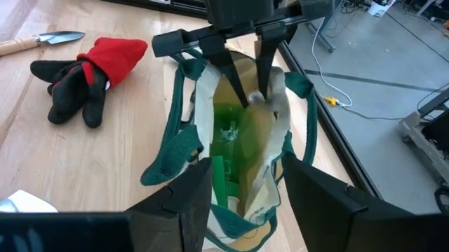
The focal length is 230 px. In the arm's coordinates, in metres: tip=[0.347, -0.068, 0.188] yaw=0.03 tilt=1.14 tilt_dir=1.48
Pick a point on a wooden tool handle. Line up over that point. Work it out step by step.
Wooden tool handle: pixel (17, 45)
Where the gripper would land: (220, 214)
Offset right in the image ≈ -0.305 m
Offset up in the image ≈ 0.268 m
Image right, in the arm's axes = (cos(yaw), sin(yaw)) = (cos(0.03), sin(0.03)) = (1.000, 0.030)
Image up, in the arm's axes = (-sin(yaw), cos(yaw)) = (-0.030, 1.000)
Move = offset right × image right + offset up × image up = -0.305 × (1.000, 0.030) + 0.268 × (-0.030, 1.000) = (-0.313, 0.259) m
New position = tip + move = (0.347, -0.068) + (-0.313, 0.259) = (0.034, 0.191) m
Length of the move = √((-0.313)² + 0.259²) = 0.406 m
Lined up before moving (within 0.02 m)? 0.406 ≥ 0.02, so no
